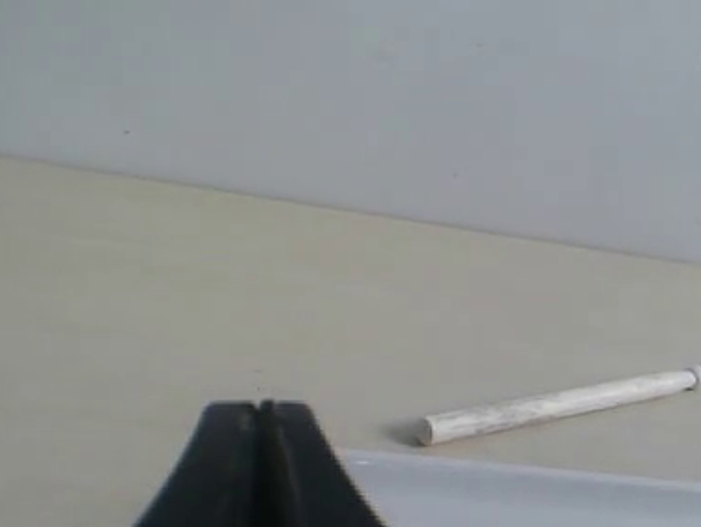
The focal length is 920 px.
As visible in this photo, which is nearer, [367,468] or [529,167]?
[367,468]

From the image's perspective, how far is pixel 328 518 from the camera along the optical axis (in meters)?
0.09

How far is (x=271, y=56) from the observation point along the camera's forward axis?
2.086 feet

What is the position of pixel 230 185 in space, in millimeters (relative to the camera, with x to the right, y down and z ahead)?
(-90, -59, 687)

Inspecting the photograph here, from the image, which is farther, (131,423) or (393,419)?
(393,419)

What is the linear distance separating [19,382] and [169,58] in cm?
27.8

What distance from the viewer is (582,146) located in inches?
27.71

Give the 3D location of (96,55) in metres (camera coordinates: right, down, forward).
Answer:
(-0.176, -0.145, 0.619)

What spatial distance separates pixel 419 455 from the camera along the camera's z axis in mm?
470

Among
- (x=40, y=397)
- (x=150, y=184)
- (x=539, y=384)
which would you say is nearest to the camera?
(x=40, y=397)

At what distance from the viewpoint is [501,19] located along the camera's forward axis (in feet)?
2.10

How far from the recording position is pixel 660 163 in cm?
72.0

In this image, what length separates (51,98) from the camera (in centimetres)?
63.2

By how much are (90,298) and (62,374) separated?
7.6 centimetres

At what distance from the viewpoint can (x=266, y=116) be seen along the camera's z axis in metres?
0.66

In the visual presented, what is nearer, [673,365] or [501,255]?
[673,365]

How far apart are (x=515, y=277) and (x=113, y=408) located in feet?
1.10

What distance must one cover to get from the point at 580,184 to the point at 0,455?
0.48 meters

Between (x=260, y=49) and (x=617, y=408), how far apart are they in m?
0.33

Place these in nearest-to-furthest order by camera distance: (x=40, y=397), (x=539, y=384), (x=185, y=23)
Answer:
1. (x=40, y=397)
2. (x=539, y=384)
3. (x=185, y=23)

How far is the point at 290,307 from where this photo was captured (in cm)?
56.5

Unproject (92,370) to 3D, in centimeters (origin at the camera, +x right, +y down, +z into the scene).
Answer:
(-13.1, 5.5, 46.1)

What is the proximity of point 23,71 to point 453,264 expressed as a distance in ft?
1.09
